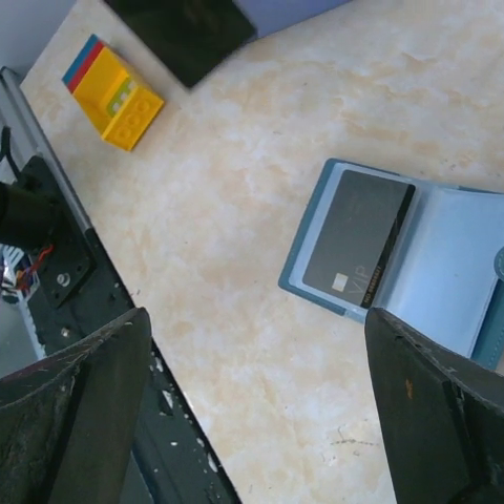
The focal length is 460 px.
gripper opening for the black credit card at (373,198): 5.2 cm
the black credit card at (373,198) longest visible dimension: 8.5 cm
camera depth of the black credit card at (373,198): 30.3 cm
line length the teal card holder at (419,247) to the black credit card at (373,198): 4.5 cm
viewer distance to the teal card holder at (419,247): 28.3 cm
